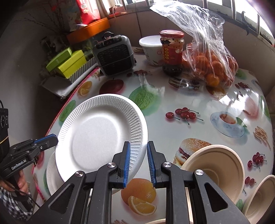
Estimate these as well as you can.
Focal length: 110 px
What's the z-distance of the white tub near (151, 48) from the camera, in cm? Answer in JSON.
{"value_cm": 27.6}
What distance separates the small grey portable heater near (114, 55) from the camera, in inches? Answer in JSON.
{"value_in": 10.8}
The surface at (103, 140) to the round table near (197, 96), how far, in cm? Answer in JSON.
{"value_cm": 24.3}
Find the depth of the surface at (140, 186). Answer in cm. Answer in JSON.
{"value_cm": 16.5}
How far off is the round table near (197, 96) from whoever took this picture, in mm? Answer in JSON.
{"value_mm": 239}
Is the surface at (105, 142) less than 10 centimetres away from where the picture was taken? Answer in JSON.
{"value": false}
